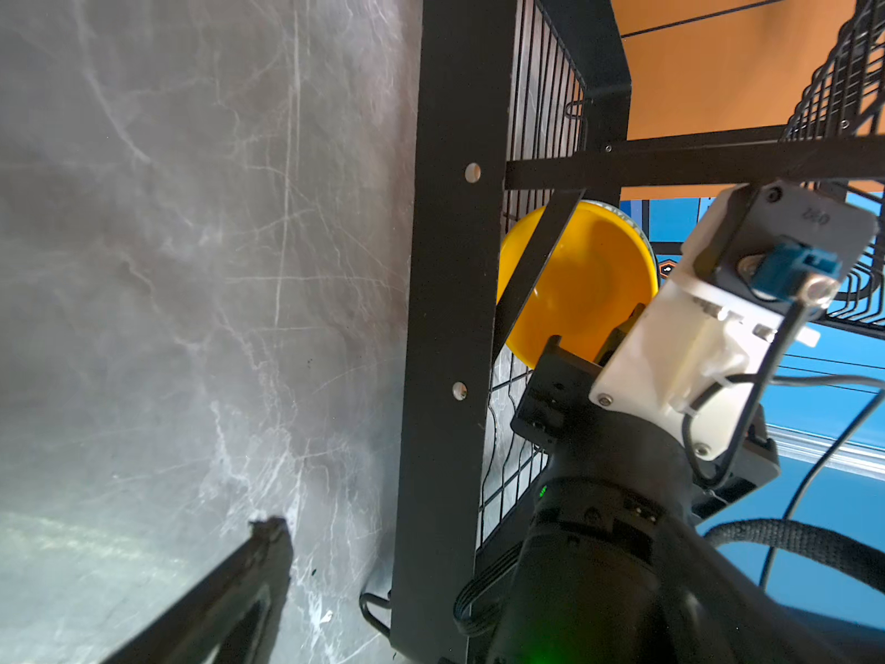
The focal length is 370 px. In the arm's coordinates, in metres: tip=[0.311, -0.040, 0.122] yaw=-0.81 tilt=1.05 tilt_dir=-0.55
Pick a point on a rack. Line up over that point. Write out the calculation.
Rack: pixel (467, 481)
Where the gripper would land: (228, 428)
Gap right in the picture: about 0.068 m
Gap up in the picture: about -0.040 m
Picture right, in the arm's axes = (cos(yaw), sin(yaw)) = (cos(-0.81), sin(-0.81)) = (0.689, -0.724)
Picture up, in the arm's axes = (-sin(yaw), cos(yaw)) = (0.724, 0.689)
Move = gap right * picture right + gap up * picture up = 0.068 * (0.689, -0.724) + (-0.040) * (0.724, 0.689) = (0.018, -0.077) m
New position = tip + move = (0.311, -0.040) + (0.018, -0.077) = (0.329, -0.117) m
Length of the move = sqrt(0.018^2 + (-0.077)^2) = 0.079 m
Lined up to begin with (within 0.02 m)? 0.079 >= 0.02, so no
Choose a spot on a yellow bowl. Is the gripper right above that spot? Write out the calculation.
Yellow bowl: pixel (600, 271)
Where the gripper would land: (228, 428)
Gap right in the picture: about 0.193 m
Gap up in the picture: about 0.046 m
Picture right, in the arm's axes = (cos(yaw), sin(yaw)) = (cos(-0.81), sin(-0.81)) = (0.689, -0.724)
Picture up, in the arm's axes = (-sin(yaw), cos(yaw)) = (0.724, 0.689)
Move = gap right * picture right + gap up * picture up = 0.193 * (0.689, -0.724) + 0.046 * (0.724, 0.689) = (0.166, -0.108) m
New position = tip + move = (0.311, -0.040) + (0.166, -0.108) = (0.477, -0.148) m
Length of the move = sqrt(0.166^2 + (-0.108)^2) = 0.198 m
Lined up (within 0.02 m)? 0.198 >= 0.02, so no
